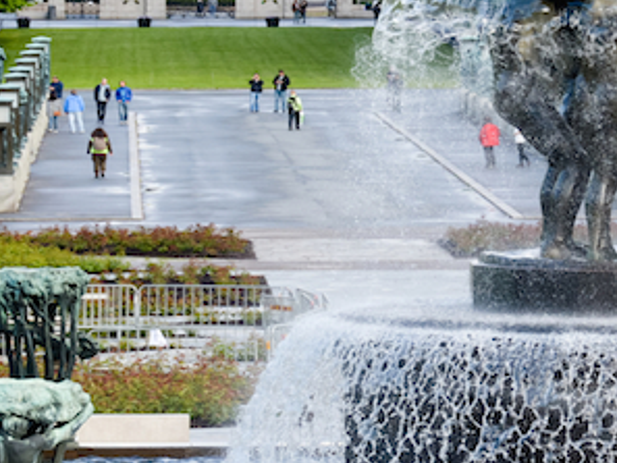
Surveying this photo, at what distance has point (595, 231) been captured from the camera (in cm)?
1963

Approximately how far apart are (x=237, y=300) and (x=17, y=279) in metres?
11.1

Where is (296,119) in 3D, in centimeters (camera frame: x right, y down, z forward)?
(-33, -302, 6781)

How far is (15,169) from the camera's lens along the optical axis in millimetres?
52107

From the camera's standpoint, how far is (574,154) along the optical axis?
65.3ft

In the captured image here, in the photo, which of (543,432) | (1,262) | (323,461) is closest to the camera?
(543,432)

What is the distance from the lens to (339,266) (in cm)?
4051

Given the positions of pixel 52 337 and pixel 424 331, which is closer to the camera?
pixel 424 331

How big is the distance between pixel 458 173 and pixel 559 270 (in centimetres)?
3750

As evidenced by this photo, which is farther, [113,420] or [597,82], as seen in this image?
[113,420]

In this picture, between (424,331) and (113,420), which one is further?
(113,420)

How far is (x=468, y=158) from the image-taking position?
5983cm

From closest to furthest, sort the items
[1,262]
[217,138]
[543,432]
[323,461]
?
[543,432], [323,461], [1,262], [217,138]

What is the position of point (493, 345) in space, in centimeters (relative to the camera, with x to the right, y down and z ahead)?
(136, 84, 1846)

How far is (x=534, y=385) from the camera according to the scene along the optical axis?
1831cm

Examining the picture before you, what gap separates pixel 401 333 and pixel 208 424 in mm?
6142

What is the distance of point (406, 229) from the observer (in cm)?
4707

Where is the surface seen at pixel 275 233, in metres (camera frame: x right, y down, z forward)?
(-0.60, 0.04, 46.10)

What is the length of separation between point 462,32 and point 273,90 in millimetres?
58339

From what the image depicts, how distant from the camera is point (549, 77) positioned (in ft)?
65.3

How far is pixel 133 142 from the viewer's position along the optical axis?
64.7 m

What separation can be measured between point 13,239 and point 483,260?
2242cm

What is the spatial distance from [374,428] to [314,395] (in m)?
1.26
